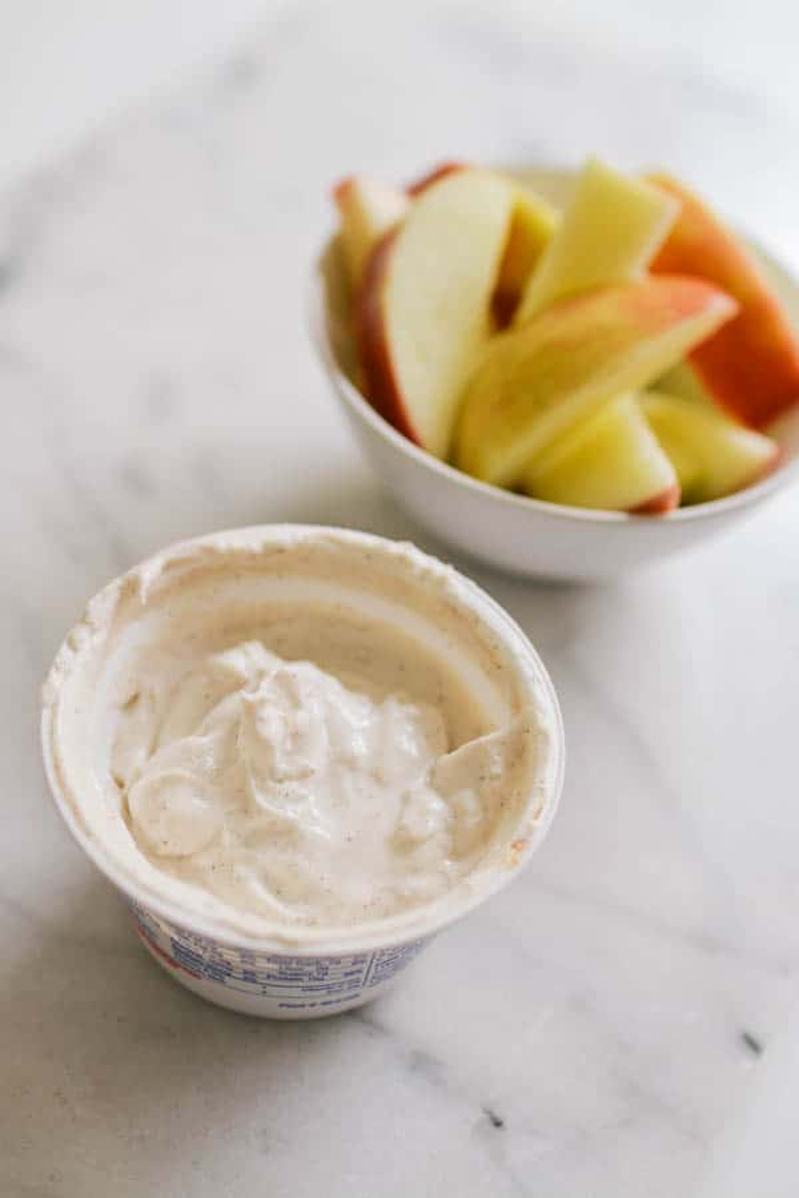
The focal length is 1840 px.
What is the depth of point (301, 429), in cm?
47.0
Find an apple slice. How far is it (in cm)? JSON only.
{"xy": [433, 304], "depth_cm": 41.3}
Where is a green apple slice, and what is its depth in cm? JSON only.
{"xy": [575, 366], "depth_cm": 39.1}
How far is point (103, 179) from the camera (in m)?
0.518
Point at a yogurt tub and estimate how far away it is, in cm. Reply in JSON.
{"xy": [281, 772], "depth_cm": 33.6}
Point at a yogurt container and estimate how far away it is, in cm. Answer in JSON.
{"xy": [289, 589], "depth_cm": 36.5}
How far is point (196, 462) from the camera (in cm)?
45.6
